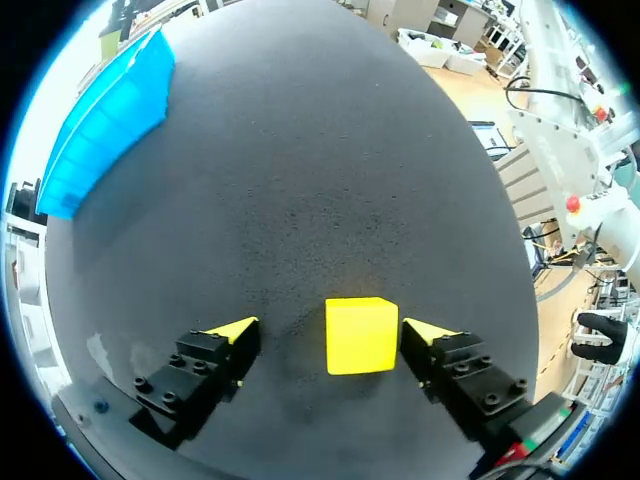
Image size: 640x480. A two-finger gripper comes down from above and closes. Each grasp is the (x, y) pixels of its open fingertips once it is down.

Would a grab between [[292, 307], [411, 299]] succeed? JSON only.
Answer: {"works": true}

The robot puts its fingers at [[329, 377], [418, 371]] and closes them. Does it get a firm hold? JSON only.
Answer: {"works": false, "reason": "slips"}

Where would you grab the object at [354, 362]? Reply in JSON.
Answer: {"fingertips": [[303, 328], [401, 324]]}

